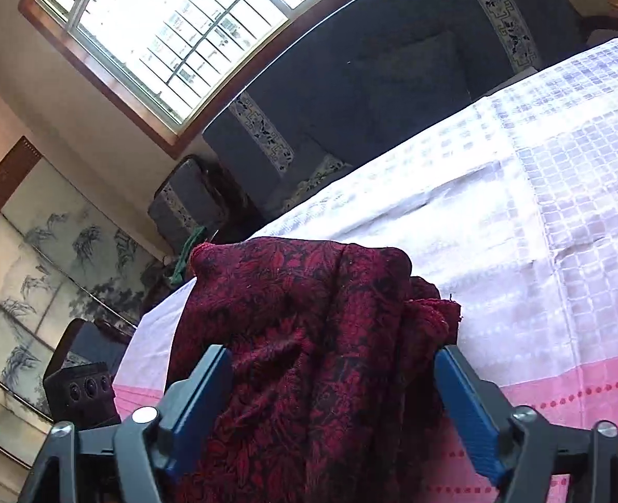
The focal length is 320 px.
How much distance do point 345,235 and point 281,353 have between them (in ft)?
0.718

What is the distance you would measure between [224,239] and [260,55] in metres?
0.828

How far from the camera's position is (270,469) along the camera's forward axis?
0.400 ft

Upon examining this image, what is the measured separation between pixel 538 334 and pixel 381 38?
1.085 metres

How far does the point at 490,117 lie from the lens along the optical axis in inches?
11.68

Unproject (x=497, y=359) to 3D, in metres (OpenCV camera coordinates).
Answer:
(0.106, 0.061, 0.152)

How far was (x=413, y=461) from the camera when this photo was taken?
14.0 cm

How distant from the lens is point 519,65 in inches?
30.56

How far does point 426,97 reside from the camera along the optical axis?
2.913 feet

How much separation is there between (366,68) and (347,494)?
43.57 inches

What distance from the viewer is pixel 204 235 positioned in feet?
4.616

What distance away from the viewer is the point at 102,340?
1.489 m

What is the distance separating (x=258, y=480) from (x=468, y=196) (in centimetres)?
26.1

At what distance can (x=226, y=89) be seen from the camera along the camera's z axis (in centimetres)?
136.7

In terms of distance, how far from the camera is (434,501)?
120 mm

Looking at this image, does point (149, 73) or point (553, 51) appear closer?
point (553, 51)

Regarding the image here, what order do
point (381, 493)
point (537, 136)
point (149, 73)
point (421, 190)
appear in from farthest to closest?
point (149, 73) → point (421, 190) → point (537, 136) → point (381, 493)

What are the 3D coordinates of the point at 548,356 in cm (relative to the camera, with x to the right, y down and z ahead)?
(12.7, 5.5, 12.9)

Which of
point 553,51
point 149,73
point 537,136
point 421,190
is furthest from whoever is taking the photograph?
point 149,73

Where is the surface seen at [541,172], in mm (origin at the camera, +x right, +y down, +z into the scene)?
(185, -66, 203)

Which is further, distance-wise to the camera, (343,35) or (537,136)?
(343,35)

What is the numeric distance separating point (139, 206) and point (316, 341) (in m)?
2.310

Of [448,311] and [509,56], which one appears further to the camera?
[509,56]
